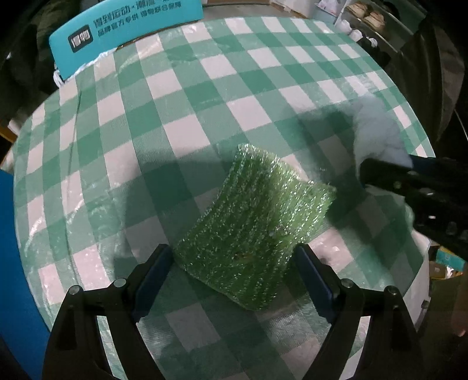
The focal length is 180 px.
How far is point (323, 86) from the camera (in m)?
0.17
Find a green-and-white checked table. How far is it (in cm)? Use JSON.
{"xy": [181, 123], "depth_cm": 13.9}
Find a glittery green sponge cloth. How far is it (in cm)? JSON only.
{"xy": [254, 228], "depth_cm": 11.4}
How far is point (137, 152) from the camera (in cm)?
12.9
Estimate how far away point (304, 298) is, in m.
0.11
